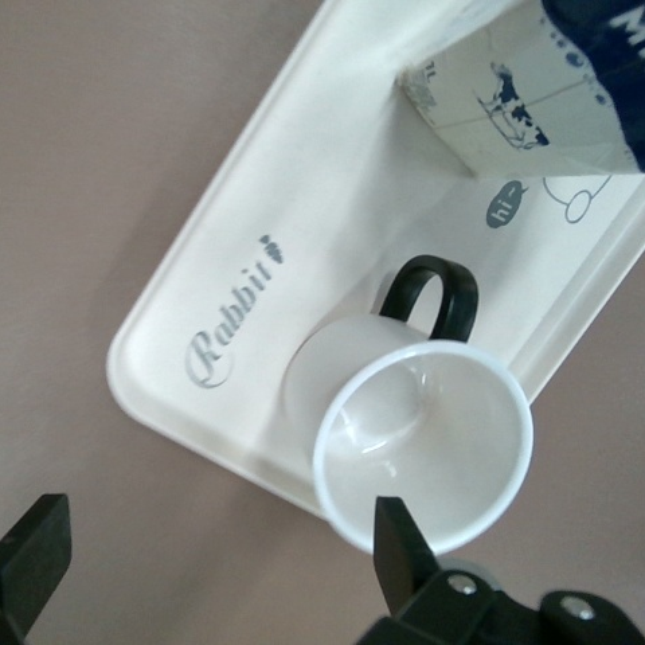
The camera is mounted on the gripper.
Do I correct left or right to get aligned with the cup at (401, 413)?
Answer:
Right
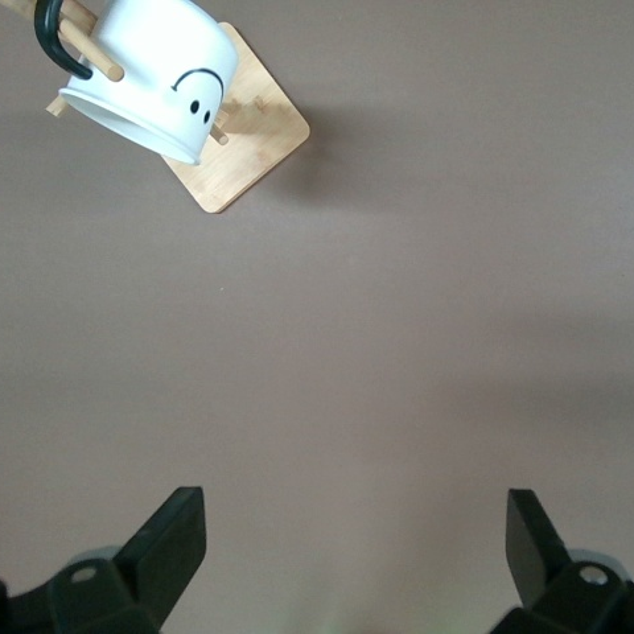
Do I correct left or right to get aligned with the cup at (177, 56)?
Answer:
Left
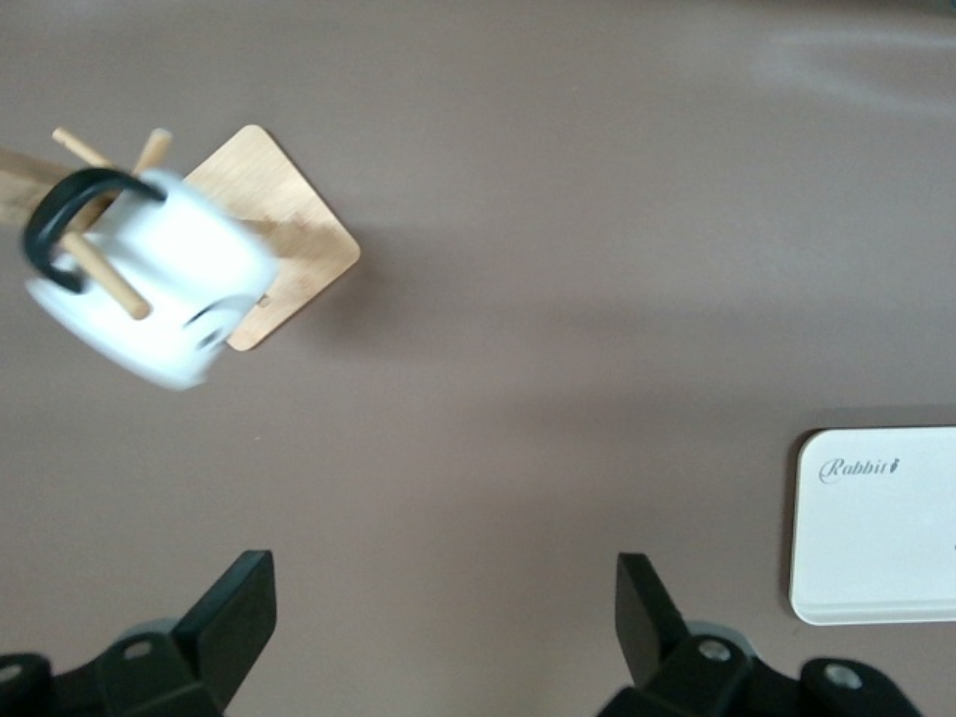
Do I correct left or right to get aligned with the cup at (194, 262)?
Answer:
Left
